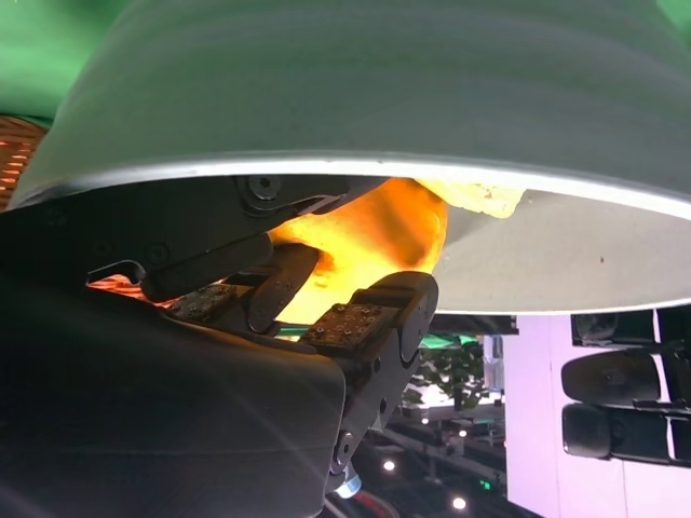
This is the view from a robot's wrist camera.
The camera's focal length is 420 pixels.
Range to the point at [568, 305]? Round it. roughly 16 cm
Guess how far the point at [598, 274] is from the lens. Round it. roughly 15 cm
If you measured straight from the point at [598, 274] to the point at [469, 323] with a ruler, what would you get? Round it. roughly 98 cm
Check the photo: how much farther is the point at [542, 369] than the point at [649, 468]? Round it. roughly 55 cm
How far is the point at [649, 468] from the point at [625, 482]? Round it. roughly 14 cm
